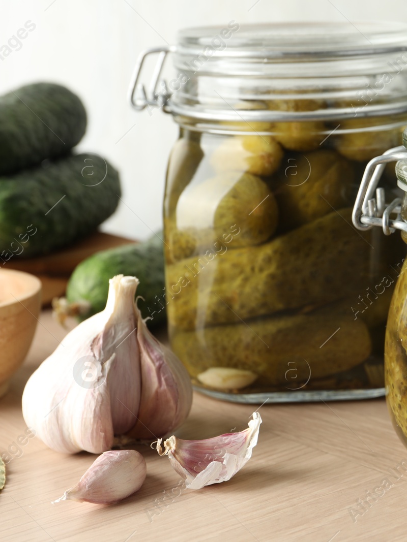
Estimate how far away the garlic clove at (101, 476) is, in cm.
55.2
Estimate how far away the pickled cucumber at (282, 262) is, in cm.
61.4
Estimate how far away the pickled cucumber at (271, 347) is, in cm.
62.0
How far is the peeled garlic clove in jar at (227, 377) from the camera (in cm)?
62.5
